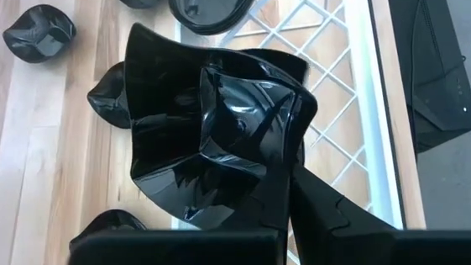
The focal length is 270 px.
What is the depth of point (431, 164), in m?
1.095
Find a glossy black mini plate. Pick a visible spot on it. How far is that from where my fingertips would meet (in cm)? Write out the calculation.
Where the fingertips would meet: pixel (289, 172), depth ≈ 10.9 cm
Glossy black mini plate: pixel (39, 36), depth ≈ 37.4 cm
Ahead = object depth − fingertip depth = 37.4 − 10.9 = 26.5 cm
Right of the fingertips ≈ -32.2 cm
Down from the fingertips ≈ -14.3 cm
Distance = √(ahead² + right² + down²) = √(26.5² + (-32.2)² + (-14.3)²) = 44.1 cm
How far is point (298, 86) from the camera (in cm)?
11.2
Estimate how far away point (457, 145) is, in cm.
110.2
